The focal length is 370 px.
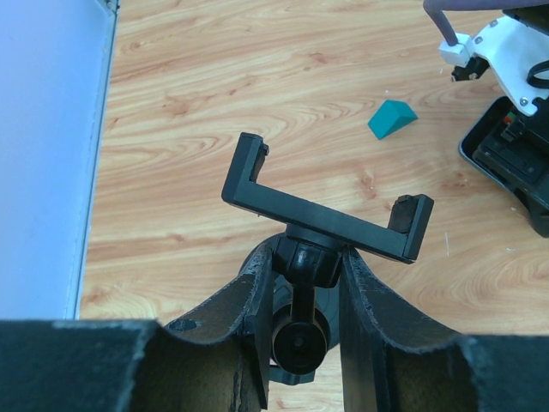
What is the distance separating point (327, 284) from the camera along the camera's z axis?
13.2 cm

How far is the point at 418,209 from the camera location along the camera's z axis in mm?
126

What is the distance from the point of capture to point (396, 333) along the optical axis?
0.067 m

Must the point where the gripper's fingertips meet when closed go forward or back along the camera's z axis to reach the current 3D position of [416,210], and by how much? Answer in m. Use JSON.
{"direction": "back", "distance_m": 0.023}

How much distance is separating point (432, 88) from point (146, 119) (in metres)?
0.350

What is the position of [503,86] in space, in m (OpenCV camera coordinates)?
(0.163, -0.086, 0.249)

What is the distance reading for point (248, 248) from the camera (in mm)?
388

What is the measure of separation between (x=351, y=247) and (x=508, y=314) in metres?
0.253

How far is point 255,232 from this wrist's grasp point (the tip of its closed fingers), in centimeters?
24.7

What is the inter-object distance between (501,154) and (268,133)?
0.251 m

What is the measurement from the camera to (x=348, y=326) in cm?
10.0

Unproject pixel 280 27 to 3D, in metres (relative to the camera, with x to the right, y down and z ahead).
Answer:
(0.009, -0.234, 0.486)

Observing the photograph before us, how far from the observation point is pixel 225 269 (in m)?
0.386

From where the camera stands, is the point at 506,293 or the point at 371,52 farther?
the point at 371,52

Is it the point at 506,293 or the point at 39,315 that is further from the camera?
the point at 39,315

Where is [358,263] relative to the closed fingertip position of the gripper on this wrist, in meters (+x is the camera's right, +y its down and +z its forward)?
(0.013, 0.000, -0.029)

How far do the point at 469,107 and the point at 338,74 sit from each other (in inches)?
6.03

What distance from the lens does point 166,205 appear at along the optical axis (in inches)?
17.08

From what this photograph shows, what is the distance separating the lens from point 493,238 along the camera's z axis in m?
0.323

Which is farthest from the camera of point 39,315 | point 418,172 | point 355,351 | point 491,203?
point 39,315

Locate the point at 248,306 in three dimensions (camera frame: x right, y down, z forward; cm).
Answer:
(-0.6, 2.3, 8.7)

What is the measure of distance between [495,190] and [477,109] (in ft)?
0.311

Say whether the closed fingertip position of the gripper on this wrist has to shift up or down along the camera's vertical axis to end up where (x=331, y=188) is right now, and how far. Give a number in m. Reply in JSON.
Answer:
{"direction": "up", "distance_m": 0.037}

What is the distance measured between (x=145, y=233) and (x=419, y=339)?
15.89 inches

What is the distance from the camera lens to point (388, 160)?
37.9cm

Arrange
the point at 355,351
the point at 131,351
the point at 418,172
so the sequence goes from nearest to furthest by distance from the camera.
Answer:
1. the point at 131,351
2. the point at 355,351
3. the point at 418,172

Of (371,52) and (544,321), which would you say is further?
(371,52)
